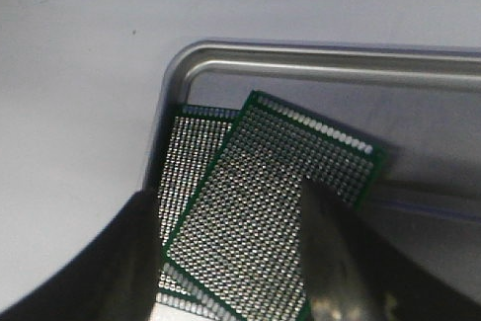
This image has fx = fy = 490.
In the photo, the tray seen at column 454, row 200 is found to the right of the gripper.
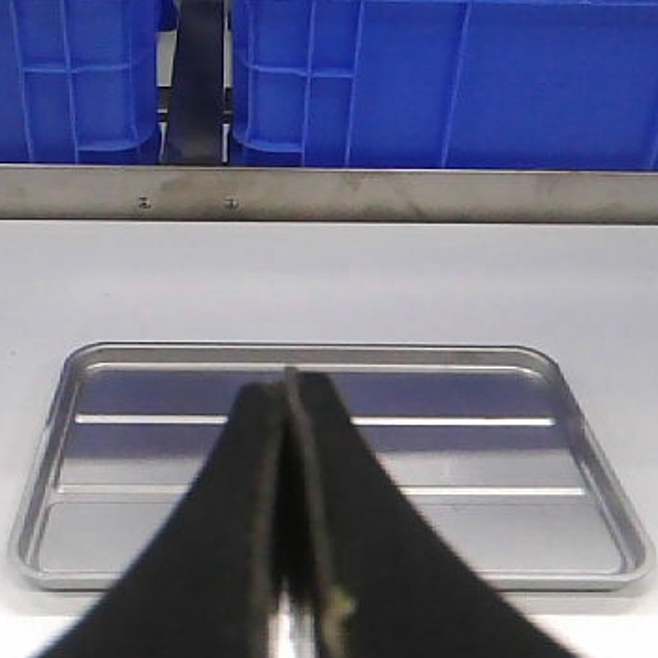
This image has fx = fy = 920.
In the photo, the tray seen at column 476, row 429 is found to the right of the gripper.
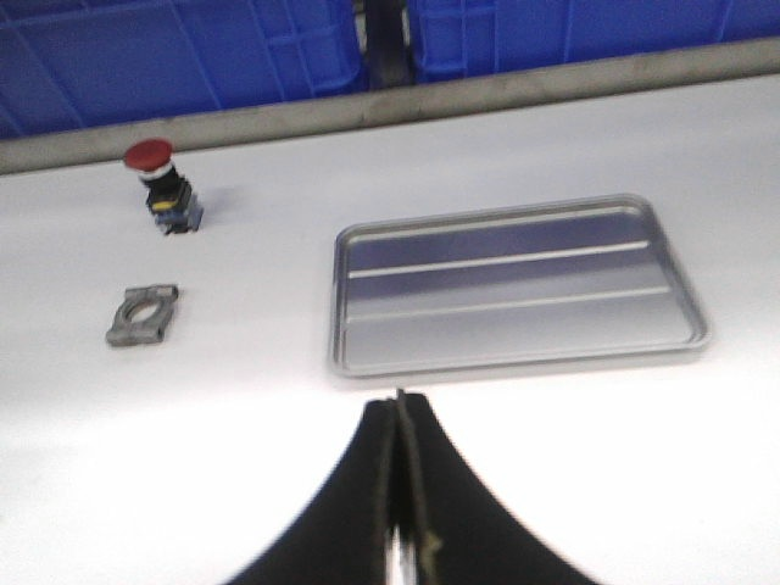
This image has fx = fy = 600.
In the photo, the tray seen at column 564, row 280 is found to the right of the gripper.
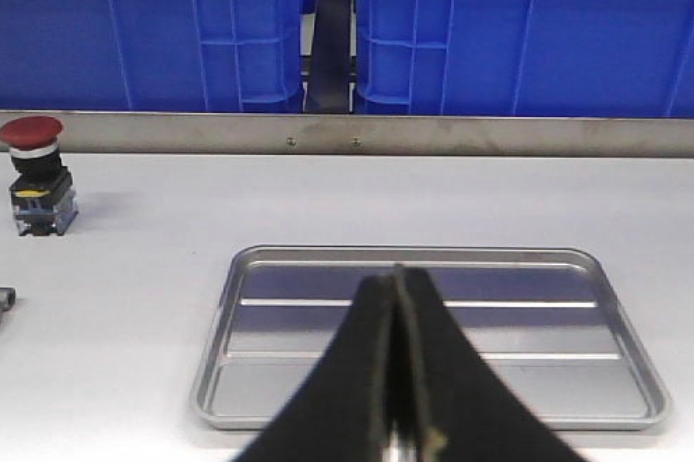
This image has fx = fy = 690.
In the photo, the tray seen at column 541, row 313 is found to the right of the gripper.
